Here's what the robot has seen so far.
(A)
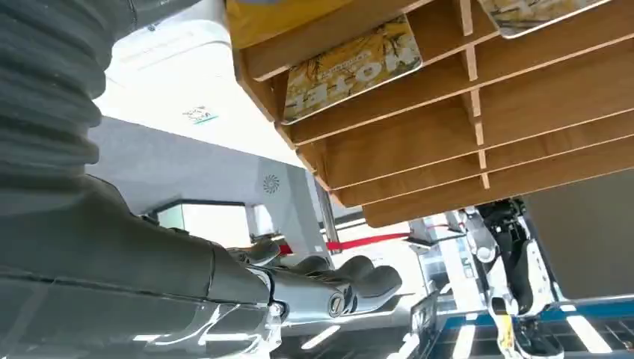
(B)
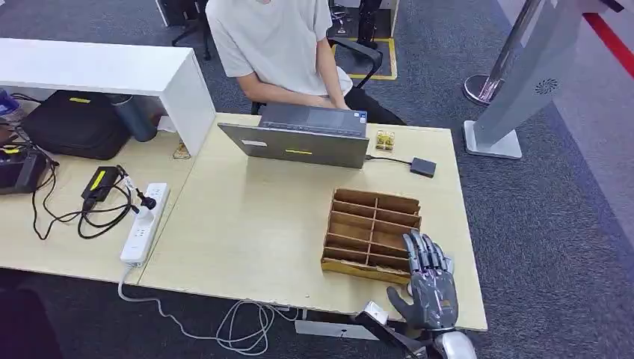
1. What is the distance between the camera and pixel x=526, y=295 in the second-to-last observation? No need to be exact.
The camera sees pixel x=526, y=295 in the second-to-last observation at a depth of 1768 mm.
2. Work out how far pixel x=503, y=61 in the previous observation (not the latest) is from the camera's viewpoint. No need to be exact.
The range from the camera to pixel x=503, y=61 in the previous observation (not the latest) is 155 mm.
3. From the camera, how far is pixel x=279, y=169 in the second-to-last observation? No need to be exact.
The z-distance from the camera to pixel x=279, y=169 in the second-to-last observation is 1597 mm.
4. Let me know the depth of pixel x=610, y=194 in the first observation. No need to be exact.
The z-distance from the camera to pixel x=610, y=194 in the first observation is 289 mm.
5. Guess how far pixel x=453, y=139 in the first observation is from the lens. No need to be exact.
From the lens, pixel x=453, y=139 in the first observation is about 202 mm away.
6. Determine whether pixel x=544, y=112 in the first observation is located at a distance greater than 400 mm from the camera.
no
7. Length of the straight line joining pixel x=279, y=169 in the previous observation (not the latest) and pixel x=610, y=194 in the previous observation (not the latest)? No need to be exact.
The direct distance between pixel x=279, y=169 in the previous observation (not the latest) and pixel x=610, y=194 in the previous observation (not the latest) works out to 1386 mm.
